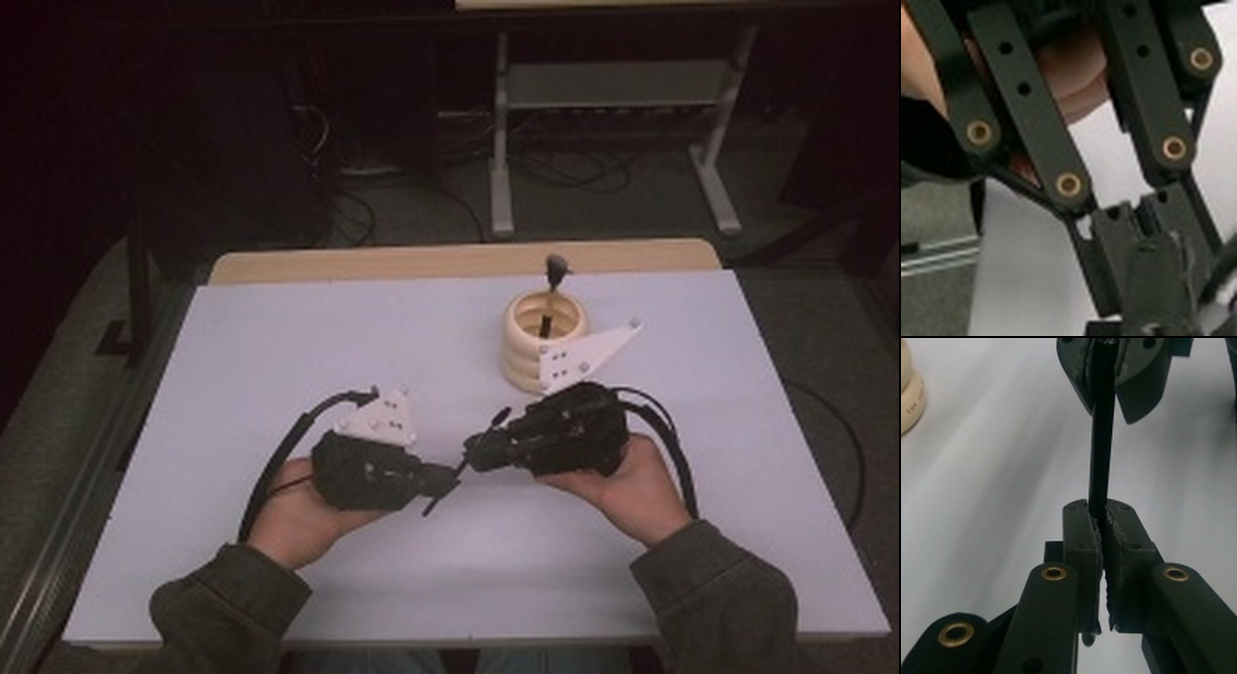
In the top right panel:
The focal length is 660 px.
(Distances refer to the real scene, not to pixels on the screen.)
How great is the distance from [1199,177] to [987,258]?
0.121m

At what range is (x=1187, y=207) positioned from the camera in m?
0.156

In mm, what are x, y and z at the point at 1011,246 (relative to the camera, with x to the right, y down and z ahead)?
(-30, 42, 355)

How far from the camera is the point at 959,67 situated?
161 millimetres

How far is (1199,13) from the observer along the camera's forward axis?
0.165 metres

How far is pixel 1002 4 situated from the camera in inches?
6.52

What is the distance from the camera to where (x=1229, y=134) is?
1.216ft

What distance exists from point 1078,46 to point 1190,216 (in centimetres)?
6.2

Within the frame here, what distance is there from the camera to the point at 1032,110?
159mm

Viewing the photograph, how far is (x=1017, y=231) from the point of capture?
0.363 metres

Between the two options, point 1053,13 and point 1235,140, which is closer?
point 1053,13

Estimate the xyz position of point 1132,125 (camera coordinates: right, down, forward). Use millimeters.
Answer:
(16, -10, 164)

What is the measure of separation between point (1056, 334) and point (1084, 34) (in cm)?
16.0

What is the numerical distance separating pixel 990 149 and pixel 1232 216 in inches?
7.67

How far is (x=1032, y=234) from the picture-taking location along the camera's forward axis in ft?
1.175

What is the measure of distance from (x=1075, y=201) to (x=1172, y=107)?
0.033m

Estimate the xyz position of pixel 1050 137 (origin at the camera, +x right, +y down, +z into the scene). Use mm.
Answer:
(-4, -7, 156)

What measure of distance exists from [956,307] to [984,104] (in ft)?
3.727

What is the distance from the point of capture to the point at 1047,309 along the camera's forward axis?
12.32 inches
